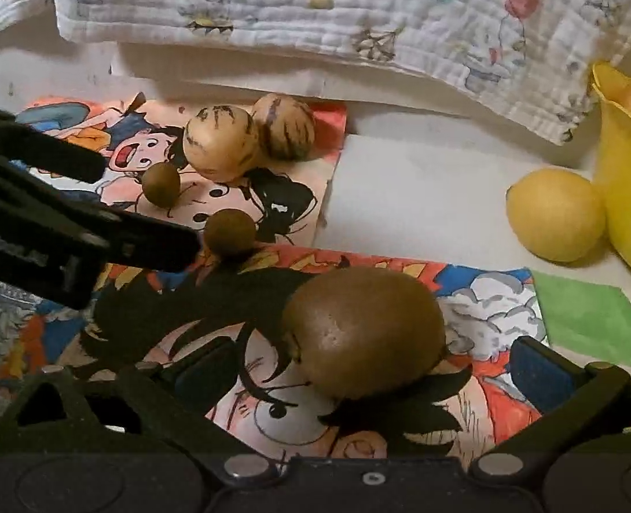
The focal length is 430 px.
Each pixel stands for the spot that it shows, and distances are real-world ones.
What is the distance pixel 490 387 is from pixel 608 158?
0.159 meters

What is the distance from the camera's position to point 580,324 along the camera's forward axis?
19.7 centimetres

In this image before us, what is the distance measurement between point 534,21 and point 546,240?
0.497 ft

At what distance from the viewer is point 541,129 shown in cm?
28.7

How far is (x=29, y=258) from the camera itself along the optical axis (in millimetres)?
96

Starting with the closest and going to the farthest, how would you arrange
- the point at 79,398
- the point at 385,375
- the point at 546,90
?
the point at 79,398 < the point at 385,375 < the point at 546,90

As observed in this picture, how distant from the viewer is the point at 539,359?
104 mm

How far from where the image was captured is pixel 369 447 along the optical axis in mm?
158

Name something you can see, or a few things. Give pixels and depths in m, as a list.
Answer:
- brown kiwi [363,330]: 0.151 m
- small brown fruit [230,233]: 0.229 m
- yellow lemon [554,214]: 0.215 m

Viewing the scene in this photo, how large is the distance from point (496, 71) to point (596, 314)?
0.177 metres

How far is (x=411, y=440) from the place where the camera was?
6.25 inches

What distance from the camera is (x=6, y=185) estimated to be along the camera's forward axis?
0.099 m

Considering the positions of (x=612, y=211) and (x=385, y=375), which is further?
(x=612, y=211)

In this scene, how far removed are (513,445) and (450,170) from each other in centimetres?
27.7

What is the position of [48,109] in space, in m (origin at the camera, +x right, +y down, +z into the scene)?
(-0.289, -0.148, 0.376)

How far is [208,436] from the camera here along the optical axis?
0.066m

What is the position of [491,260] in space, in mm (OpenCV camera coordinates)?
(102, 3, 237)

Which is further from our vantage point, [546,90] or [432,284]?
[546,90]
